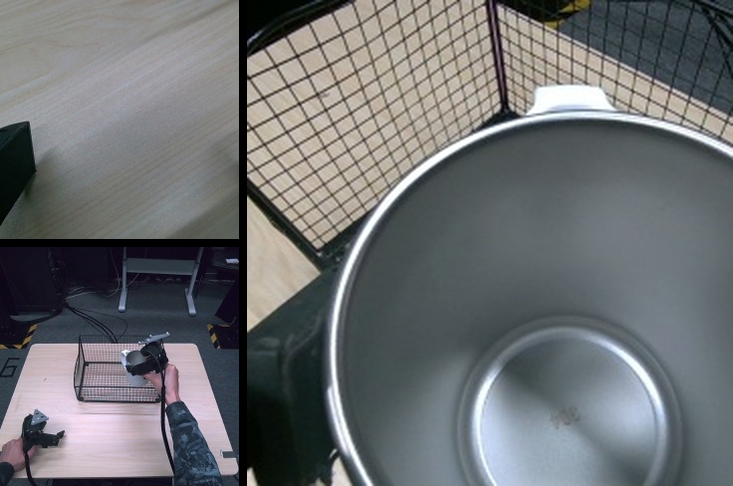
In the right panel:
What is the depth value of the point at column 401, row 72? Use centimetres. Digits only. 45.2
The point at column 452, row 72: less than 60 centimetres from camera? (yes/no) yes
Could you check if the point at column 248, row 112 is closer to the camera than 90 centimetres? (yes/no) yes
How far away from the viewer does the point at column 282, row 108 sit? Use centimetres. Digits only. 43.9
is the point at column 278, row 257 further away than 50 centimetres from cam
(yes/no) no
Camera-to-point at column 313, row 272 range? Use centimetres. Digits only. 34.1
